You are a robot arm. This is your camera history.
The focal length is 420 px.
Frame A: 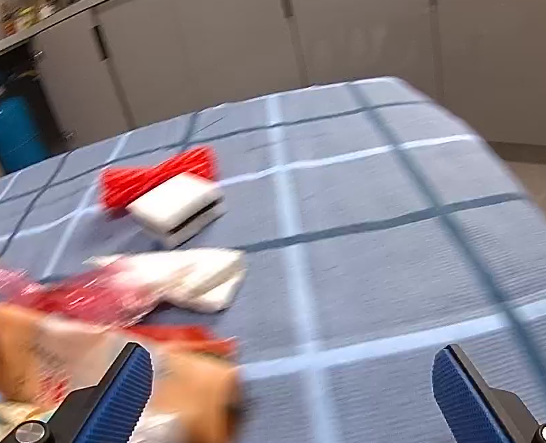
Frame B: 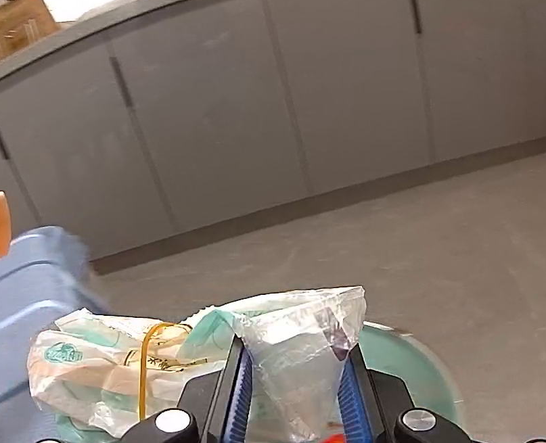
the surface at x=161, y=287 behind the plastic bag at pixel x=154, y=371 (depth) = 108cm
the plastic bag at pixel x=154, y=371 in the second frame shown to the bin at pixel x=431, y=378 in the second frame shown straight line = 24cm
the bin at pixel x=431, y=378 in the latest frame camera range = 30cm
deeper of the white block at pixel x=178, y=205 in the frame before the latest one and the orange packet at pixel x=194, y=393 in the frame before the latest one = the white block
